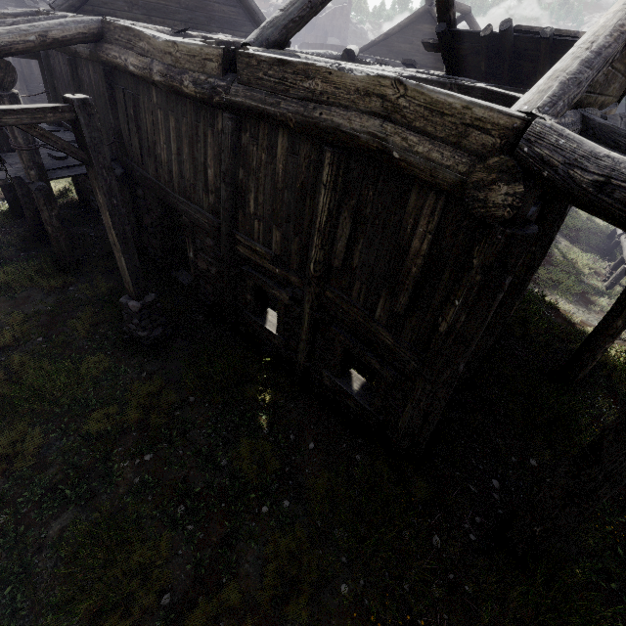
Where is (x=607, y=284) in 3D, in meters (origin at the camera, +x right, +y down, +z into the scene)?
(16.59, -1.62, 17.61)

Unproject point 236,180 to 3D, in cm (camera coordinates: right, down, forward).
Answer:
(-143, -248, 585)

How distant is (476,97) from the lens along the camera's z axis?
481 centimetres

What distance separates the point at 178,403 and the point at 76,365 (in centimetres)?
254

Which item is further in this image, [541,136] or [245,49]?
[245,49]

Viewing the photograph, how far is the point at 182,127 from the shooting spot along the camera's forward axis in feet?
21.2

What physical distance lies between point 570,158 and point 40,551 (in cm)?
765

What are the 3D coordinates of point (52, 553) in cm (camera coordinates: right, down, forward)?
(-353, 325, 424)

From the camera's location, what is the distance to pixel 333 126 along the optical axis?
403 centimetres

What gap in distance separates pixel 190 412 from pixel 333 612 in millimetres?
3895

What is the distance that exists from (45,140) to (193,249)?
3783mm

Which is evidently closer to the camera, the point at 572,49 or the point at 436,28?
the point at 572,49

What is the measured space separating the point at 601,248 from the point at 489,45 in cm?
2261

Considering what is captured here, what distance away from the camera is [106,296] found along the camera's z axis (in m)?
8.01

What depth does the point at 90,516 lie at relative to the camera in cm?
465

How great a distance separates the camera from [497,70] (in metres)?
8.98

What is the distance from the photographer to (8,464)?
16.7 ft

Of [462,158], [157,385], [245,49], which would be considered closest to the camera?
[462,158]

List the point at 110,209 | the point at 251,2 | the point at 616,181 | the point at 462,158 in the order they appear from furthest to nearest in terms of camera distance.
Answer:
1. the point at 251,2
2. the point at 110,209
3. the point at 462,158
4. the point at 616,181

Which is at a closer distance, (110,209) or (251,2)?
(110,209)

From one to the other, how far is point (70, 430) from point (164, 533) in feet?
8.81

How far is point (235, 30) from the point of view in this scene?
43.5ft

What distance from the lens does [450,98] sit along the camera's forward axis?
10.3 ft
